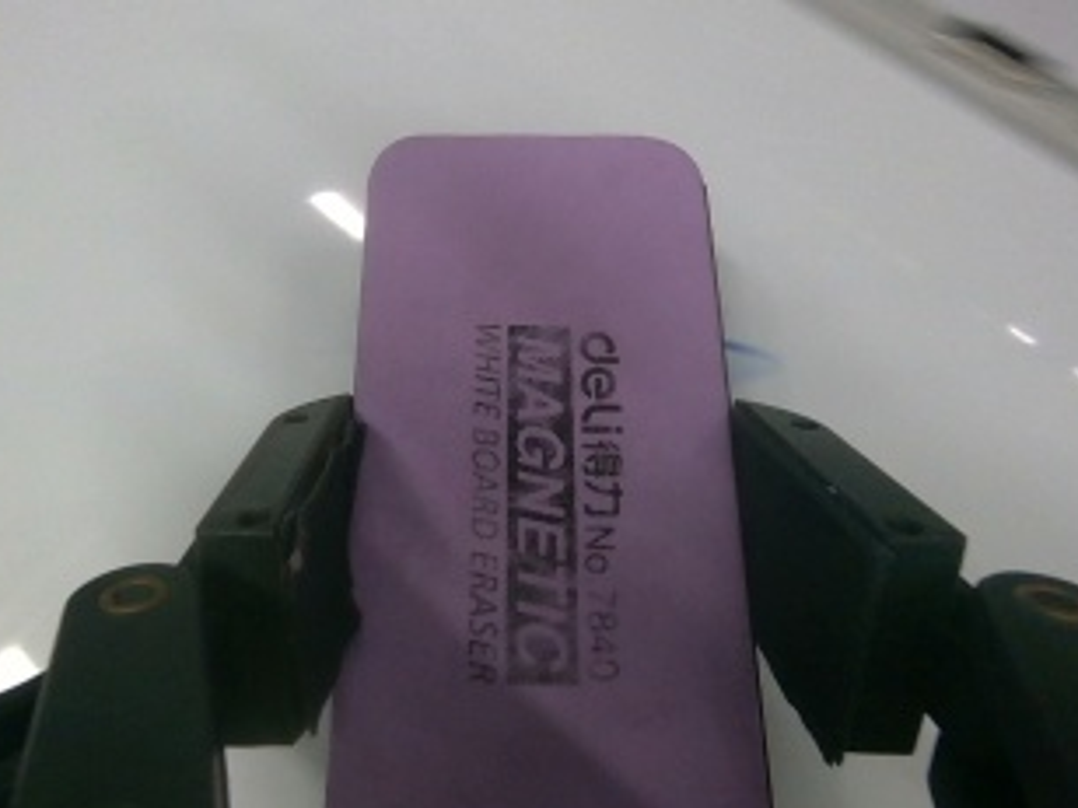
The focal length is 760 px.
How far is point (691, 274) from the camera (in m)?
0.094
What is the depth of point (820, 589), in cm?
7.3
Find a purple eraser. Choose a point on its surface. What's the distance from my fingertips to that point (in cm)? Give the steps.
Where the fingertips would meet: pixel (524, 463), depth ~ 11.2 cm
Purple eraser: pixel (544, 711), depth ~ 7.9 cm
Forward = object depth - fingertip depth = 7.9 - 11.2 = -3.3 cm
Right of the fingertips ~ 0.0 cm
Down from the fingertips ~ 2.4 cm
Straight-line distance = sqrt(forward**2 + right**2 + down**2) = sqrt((-3.3)**2 + 0.0**2 + 2.4**2) = 4.1 cm
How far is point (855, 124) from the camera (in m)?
0.150
